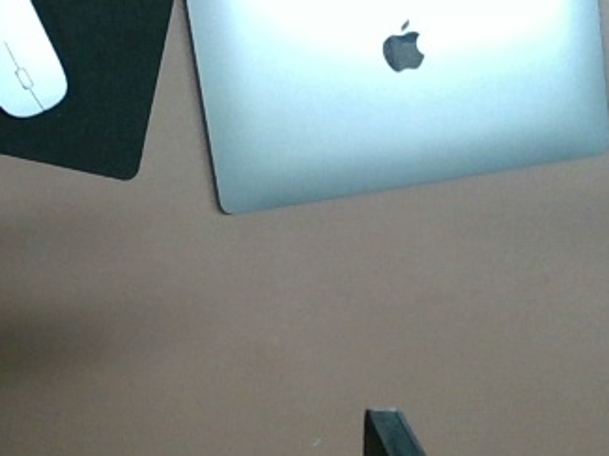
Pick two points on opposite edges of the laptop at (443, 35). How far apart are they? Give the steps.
True size ≈ 30.4 cm
Opposite edges: (198, 75), (598, 11)
Size in pixels = √((598 - 198)² + (75 - 11)²) = 405 px
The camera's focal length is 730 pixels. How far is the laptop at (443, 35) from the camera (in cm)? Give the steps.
Depth = focal length · true size / size in pixels = 730 · 30.4 / 405 = 54.8 cm
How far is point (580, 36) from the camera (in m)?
0.540
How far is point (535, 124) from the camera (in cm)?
54.9
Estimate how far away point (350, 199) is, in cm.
55.8
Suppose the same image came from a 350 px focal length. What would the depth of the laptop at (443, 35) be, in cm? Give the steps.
Depth = focal length · true size / size in pixels = 350 · 30.4 / 405 = 26.3 cm
